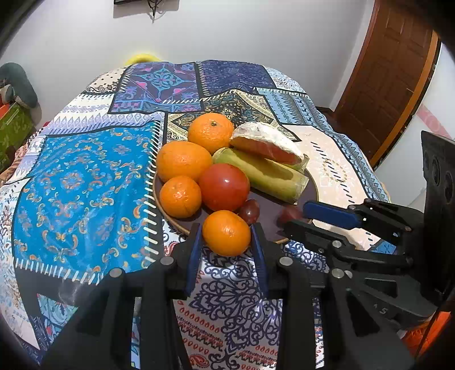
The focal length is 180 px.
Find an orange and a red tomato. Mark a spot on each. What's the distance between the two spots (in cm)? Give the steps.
Orange: pixel (226, 233), depth ~ 10.6 cm
Red tomato: pixel (224, 186), depth ~ 15.2 cm
Offset across the image ~ 2.8 cm
Depth offset = 15.2 - 10.6 = 4.6 cm
Total distance = sqrt(offset across the image**2 + depth offset**2) = sqrt(2.8**2 + 4.6**2) = 5.4 cm
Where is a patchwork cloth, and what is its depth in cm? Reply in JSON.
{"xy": [85, 185], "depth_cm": 16.4}
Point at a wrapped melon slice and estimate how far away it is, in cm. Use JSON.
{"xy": [267, 142], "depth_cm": 15.4}
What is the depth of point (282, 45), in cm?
104.9
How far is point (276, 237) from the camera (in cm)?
14.7
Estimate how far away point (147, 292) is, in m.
0.055
